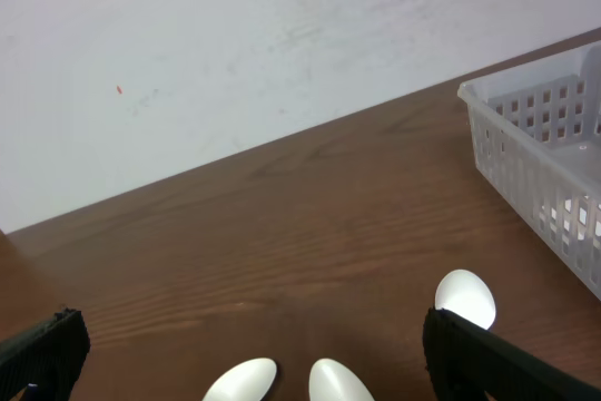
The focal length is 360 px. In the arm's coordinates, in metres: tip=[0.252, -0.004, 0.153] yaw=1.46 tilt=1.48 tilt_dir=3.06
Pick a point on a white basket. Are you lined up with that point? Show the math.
White basket: at (535, 101)
Spot straight below the gripper: below the image
Gap right in the image ≈ 0.243 m
Gap up in the image ≈ 0.267 m
Image right, in the arm's axes = (cos(yaw), sin(yaw)) = (cos(1.46), sin(1.46)) = (0.111, 0.994)
Image up, in the arm's axes = (-sin(yaw), cos(yaw)) = (-0.994, 0.111)
Move = gap right * image right + gap up * image up = 0.243 * (0.111, 0.994) + 0.267 * (-0.994, 0.111) = (-0.238, 0.271) m
New position = tip + move = (0.252, -0.004) + (-0.238, 0.271) = (0.014, 0.267) m
Distance to move = sqrt((-0.238)^2 + 0.271^2) = 0.361 m
Lined up (within 0.02 m)? 0.361 >= 0.02, so no
